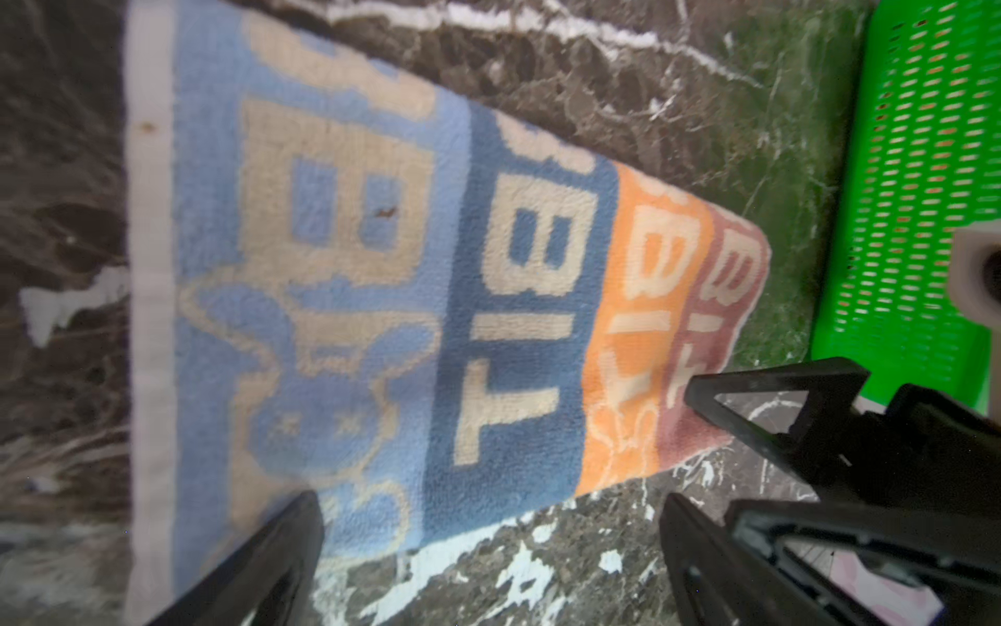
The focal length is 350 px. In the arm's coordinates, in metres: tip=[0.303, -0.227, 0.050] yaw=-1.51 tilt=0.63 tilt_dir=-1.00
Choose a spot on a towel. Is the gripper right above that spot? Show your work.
Towel: pixel (436, 307)
Going straight down, the gripper lands at: (432, 456)
Error right in the image ≈ 0.001 m
Error up in the image ≈ 0.049 m
Image right, in the arm's axes = (cos(yaw), sin(yaw)) = (cos(-1.51), sin(-1.51)) = (0.061, -0.998)
Image up, in the arm's axes = (-sin(yaw), cos(yaw)) = (0.998, 0.061)
Move = error right · image right + error up · image up = 0.001 · (0.061, -0.998) + 0.049 · (0.998, 0.061) = (0.049, 0.002) m
Goal = tip + move = (0.303, -0.227) + (0.049, 0.002) = (0.352, -0.225) m
Distance to move = √(0.049² + 0.002²) = 0.049 m
Lined up (within 0.02 m)? 0.049 ≥ 0.02, so no
